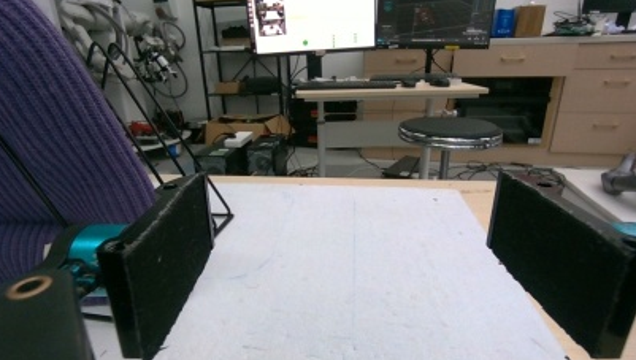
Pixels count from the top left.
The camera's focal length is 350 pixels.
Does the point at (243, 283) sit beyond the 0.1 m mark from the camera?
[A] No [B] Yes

[B]

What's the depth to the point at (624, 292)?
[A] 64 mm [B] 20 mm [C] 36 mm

[A]

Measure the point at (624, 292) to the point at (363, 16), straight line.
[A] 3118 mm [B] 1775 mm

[B]

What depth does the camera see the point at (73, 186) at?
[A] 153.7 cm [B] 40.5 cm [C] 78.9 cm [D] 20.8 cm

[D]

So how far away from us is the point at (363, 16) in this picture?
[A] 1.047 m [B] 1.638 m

[B]

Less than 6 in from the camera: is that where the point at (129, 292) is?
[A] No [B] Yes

[B]

